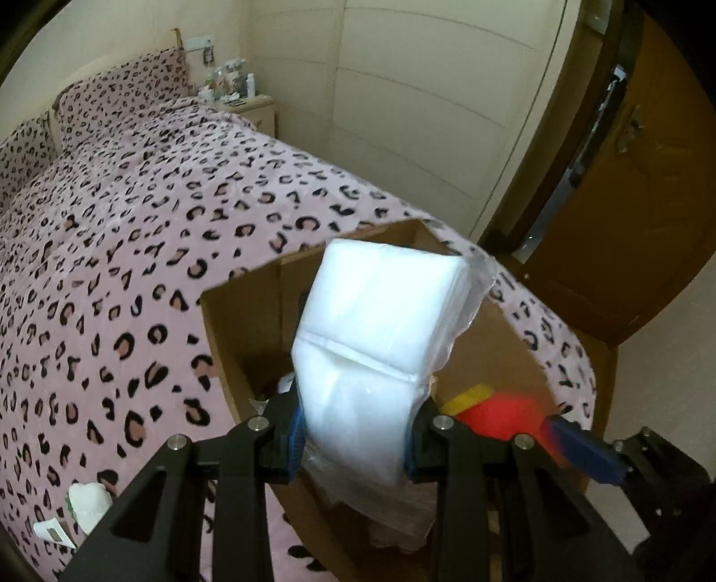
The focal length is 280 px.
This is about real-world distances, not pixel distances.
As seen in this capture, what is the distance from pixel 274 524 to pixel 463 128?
104.3cm

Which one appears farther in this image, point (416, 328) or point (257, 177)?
point (257, 177)

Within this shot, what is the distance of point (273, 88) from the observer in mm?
1192

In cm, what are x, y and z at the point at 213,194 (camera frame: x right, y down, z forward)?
(-25.3, -19.4, 43.8)

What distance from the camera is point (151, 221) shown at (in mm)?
385

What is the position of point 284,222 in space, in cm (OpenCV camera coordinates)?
(-9.9, -11.5, 39.4)

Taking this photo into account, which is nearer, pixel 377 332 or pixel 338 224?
pixel 377 332

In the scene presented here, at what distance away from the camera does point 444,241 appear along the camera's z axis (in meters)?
0.41

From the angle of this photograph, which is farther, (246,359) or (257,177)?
(257,177)

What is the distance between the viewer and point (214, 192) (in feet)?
1.45

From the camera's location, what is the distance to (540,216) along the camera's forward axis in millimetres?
1152

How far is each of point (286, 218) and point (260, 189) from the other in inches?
4.32

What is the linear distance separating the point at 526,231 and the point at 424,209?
63.5 cm

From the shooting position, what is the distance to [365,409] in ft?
0.27

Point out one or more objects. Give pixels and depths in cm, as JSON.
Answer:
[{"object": "leopard-print bed", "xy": [134, 233], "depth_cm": 36.5}, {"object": "open cardboard box", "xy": [233, 340], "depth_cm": 15.8}]

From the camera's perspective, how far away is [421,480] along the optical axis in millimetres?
64

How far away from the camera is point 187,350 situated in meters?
0.26

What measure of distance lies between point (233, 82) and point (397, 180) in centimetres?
120.4
